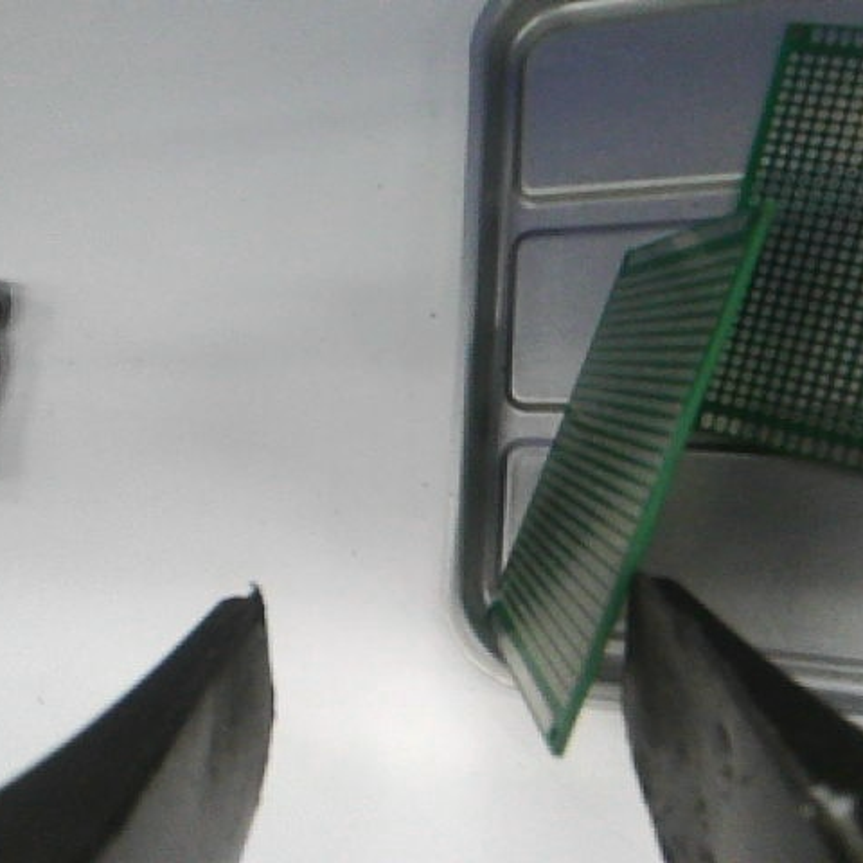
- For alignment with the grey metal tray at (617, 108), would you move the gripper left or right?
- right
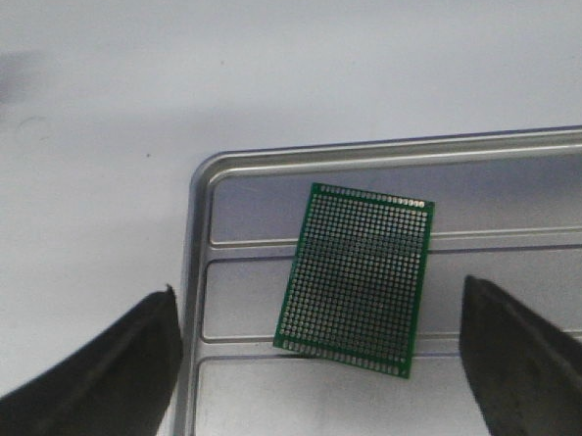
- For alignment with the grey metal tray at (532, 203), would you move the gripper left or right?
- right
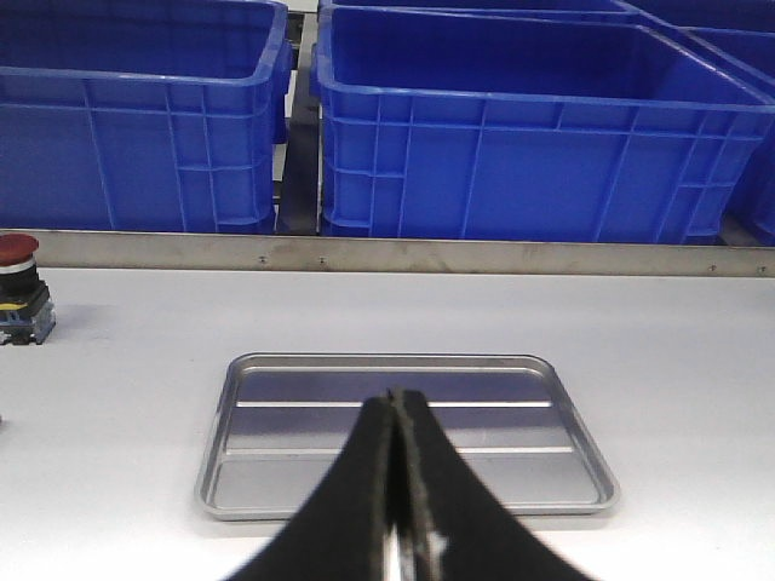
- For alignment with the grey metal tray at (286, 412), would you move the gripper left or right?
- left
